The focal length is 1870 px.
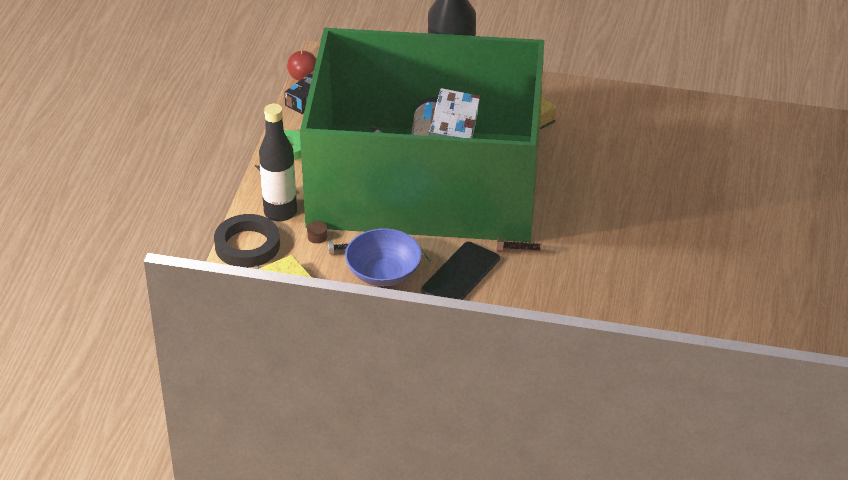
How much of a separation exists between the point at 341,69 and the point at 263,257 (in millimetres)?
417

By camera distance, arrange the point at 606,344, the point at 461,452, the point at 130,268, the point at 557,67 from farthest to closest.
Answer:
the point at 557,67 > the point at 130,268 > the point at 461,452 > the point at 606,344

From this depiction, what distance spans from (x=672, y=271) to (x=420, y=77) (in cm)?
59.6

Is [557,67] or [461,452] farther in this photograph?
[557,67]

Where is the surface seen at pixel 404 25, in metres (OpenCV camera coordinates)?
(-0.050, -0.555, 4.848)

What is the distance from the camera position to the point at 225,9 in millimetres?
4902

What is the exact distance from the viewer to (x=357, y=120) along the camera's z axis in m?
3.52

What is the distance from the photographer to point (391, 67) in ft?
11.25

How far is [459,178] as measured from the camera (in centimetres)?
321.1

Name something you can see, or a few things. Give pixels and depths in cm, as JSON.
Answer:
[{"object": "bolt", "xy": [516, 245], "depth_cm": 326.4}]

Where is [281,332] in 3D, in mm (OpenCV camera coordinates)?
(-227, 147, 2985)

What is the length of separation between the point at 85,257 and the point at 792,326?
1741 mm

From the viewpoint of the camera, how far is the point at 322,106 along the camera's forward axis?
337.5 cm

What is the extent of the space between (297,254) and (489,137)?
18.42 inches

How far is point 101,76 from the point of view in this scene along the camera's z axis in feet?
15.39

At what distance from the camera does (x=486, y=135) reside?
3.51 metres

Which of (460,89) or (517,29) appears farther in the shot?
(517,29)

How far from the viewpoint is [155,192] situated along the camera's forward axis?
4.36 meters
